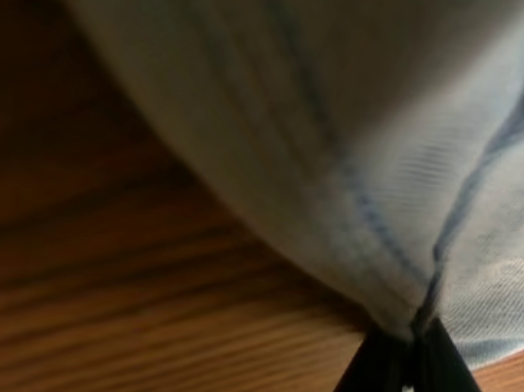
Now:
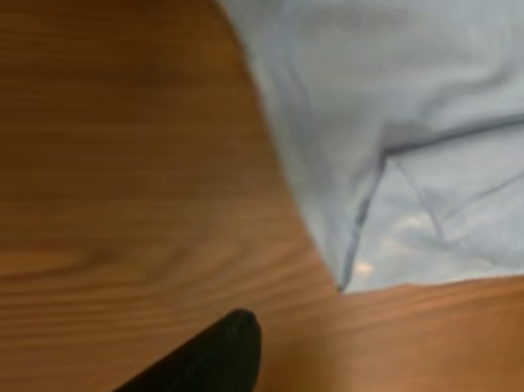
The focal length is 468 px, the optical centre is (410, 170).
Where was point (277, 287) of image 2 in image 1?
out of view
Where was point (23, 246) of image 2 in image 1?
out of view
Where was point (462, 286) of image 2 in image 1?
out of view
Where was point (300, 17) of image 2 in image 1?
out of view
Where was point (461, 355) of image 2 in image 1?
out of view
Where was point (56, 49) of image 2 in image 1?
out of view
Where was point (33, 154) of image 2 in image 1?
out of view
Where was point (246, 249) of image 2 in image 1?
out of view
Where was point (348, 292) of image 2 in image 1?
out of view
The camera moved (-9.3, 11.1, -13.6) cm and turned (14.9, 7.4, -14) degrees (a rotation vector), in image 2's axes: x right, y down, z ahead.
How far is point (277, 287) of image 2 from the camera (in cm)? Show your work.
In image 1: out of view, so can't triangulate
Depth by eye ≈ 25.4 cm
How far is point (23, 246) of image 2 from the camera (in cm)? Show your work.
In image 1: out of view, so can't triangulate
Depth by eye ≈ 21.3 cm
